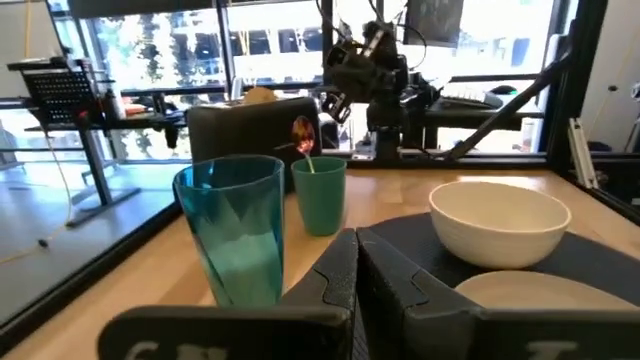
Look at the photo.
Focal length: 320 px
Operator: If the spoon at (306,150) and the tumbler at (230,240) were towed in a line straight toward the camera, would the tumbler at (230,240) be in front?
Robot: yes
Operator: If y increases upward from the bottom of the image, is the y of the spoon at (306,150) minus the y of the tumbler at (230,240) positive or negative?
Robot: positive
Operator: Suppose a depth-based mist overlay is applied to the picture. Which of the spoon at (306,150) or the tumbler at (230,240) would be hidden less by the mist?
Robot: the tumbler
